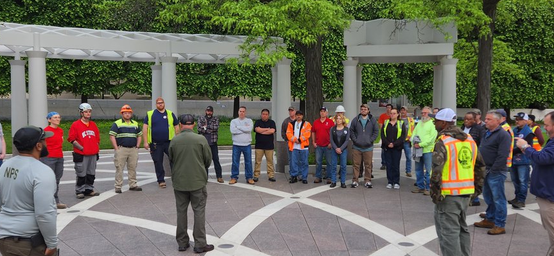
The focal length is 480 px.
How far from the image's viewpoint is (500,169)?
726 cm

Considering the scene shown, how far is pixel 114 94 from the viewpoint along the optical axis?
108 ft

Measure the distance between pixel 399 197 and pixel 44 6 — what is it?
87.1 ft

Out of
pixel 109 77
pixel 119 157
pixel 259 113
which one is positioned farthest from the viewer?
pixel 259 113

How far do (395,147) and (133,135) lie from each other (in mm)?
5733

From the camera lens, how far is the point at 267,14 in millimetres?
10773

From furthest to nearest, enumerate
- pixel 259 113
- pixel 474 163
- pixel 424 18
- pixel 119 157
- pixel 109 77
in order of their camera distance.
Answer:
pixel 259 113
pixel 109 77
pixel 424 18
pixel 119 157
pixel 474 163

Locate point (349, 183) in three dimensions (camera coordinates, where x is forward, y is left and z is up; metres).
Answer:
(11.19, -1.70, -1.30)

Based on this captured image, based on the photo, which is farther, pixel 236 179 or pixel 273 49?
pixel 273 49

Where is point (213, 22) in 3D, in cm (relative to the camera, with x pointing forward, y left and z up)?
(1170, 157, 261)

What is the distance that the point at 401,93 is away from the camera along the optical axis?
3282 centimetres

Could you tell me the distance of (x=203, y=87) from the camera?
31096 millimetres

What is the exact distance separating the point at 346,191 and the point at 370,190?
0.55 meters

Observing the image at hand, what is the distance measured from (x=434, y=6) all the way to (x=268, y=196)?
7.19 meters

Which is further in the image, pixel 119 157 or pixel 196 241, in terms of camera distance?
pixel 119 157

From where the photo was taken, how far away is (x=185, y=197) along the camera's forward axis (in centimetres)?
646

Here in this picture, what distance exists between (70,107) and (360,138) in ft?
92.5

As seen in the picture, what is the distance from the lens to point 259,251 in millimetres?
6345

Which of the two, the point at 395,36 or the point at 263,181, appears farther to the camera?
the point at 395,36

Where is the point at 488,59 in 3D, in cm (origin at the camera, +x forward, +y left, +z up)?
(1442, -641, 208)

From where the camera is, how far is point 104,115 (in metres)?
33.9

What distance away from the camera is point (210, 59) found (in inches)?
684

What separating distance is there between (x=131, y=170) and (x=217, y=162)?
6.75 ft
